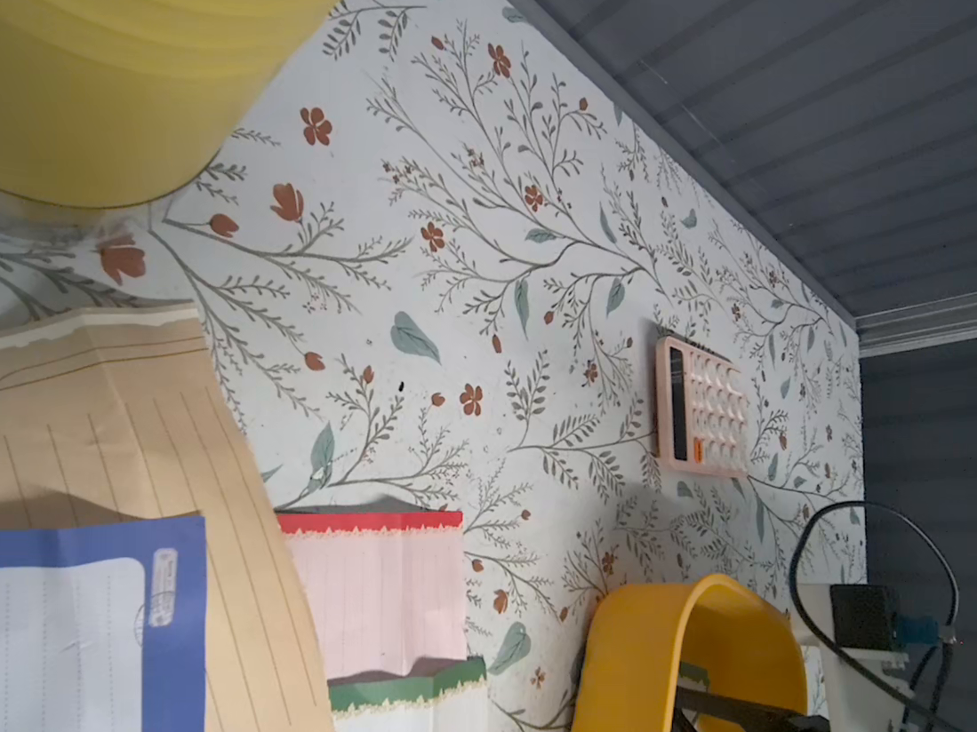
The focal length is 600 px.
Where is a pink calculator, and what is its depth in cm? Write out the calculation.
Position in the image: (702, 389)
Edges: (701, 347), (701, 473)
Size in pixels = 473 - 347 = 126 px
Actual size ≈ 8.7 cm
Distance = focal length × actual size / size in pixels = 600 × 8.7 / 126 = 41.4 cm
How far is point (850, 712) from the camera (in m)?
0.299
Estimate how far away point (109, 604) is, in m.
0.186
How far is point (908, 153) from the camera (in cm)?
50.0
